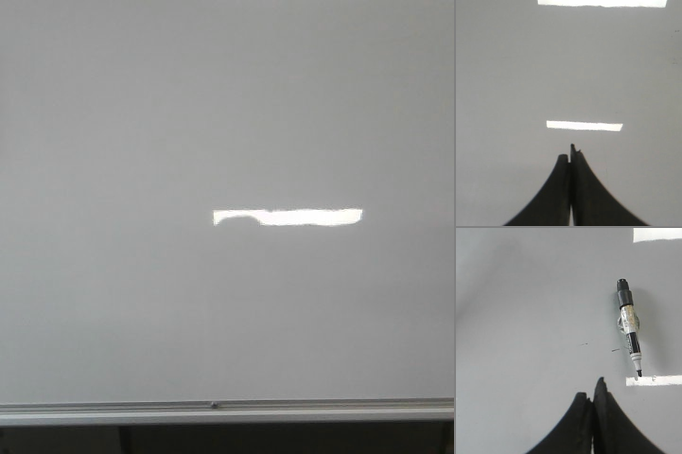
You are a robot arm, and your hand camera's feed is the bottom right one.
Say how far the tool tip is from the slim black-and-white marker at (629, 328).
I'd put it at 10.0 inches.
